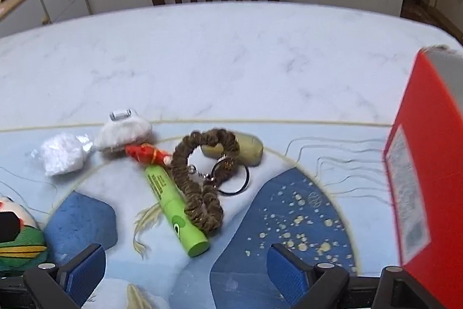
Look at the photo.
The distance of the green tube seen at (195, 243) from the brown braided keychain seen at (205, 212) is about 2.3 cm.
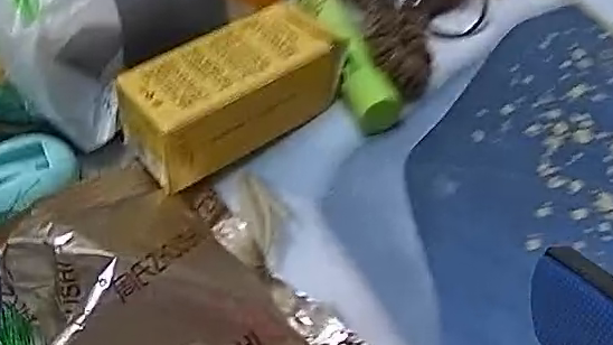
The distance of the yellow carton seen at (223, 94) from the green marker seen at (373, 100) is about 5.5 cm.
